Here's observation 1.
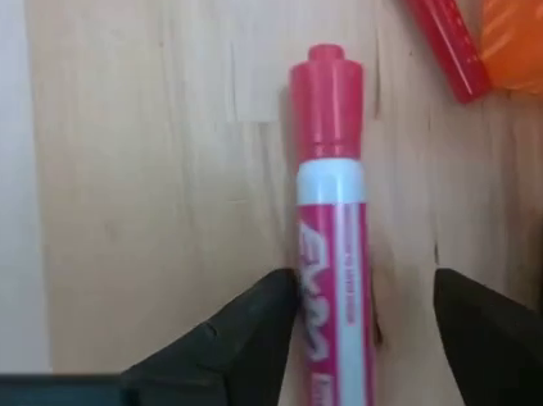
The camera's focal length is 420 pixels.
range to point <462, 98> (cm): 10
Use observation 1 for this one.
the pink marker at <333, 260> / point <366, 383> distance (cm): 3
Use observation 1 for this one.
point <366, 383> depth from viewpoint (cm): 8
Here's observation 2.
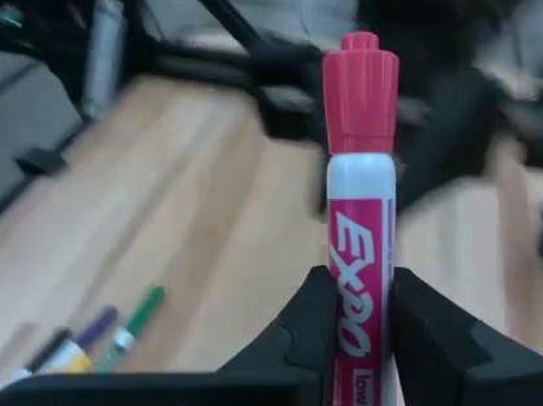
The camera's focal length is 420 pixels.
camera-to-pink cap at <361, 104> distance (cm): 9
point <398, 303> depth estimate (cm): 8
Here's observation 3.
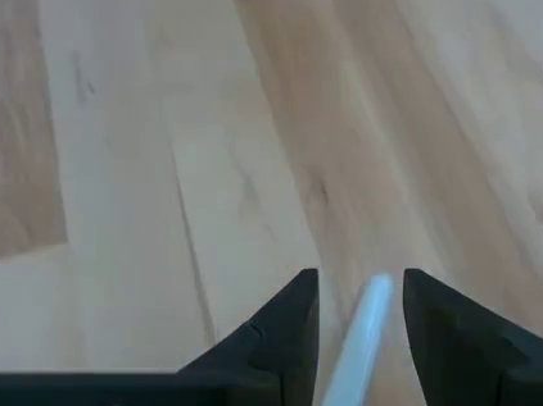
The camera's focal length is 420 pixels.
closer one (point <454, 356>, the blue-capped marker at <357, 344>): point <454, 356>
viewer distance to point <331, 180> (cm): 17
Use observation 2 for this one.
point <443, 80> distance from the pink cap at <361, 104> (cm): 11
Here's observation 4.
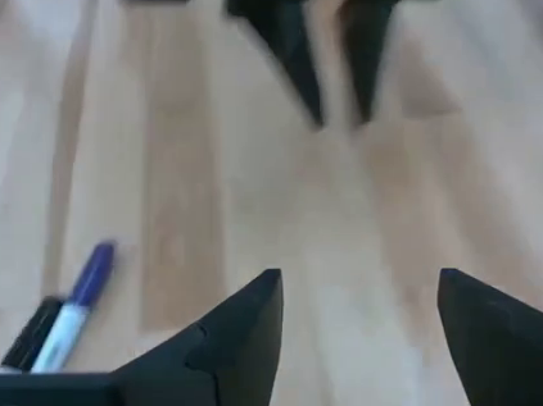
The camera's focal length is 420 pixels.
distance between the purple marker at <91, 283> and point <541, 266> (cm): 24
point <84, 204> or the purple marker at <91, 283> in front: purple marker at <91, 283>
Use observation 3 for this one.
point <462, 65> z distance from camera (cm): 19
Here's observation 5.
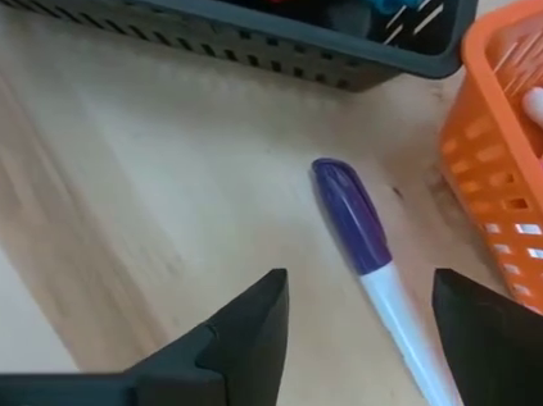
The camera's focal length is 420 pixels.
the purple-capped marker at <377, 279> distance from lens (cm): 12
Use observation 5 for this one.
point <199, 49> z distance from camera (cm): 13
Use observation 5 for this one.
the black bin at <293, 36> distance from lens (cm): 9
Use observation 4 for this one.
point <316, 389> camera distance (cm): 20
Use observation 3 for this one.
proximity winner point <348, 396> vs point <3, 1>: point <348, 396>
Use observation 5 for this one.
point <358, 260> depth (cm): 13
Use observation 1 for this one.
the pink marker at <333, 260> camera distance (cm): 8
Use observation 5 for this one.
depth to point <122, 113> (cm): 14
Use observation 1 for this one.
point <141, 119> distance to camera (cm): 9
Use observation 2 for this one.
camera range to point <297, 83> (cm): 23
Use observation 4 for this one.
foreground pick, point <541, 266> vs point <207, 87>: point <541, 266>
